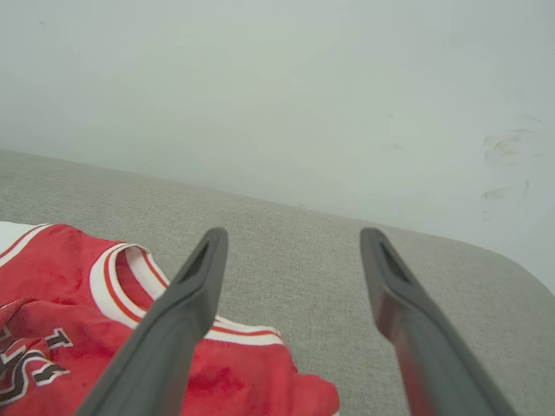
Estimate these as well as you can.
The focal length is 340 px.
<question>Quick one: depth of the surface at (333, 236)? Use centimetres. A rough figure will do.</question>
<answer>approximately 41 cm</answer>
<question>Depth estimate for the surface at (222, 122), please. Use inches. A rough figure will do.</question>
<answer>approximately 24 in</answer>
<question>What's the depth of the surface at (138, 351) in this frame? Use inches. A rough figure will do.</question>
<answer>approximately 3 in</answer>
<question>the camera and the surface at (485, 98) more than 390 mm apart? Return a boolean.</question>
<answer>true</answer>
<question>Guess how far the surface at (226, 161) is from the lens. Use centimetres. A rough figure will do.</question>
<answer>approximately 65 cm</answer>
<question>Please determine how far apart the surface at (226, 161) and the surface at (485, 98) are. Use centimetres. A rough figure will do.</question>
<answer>approximately 47 cm</answer>
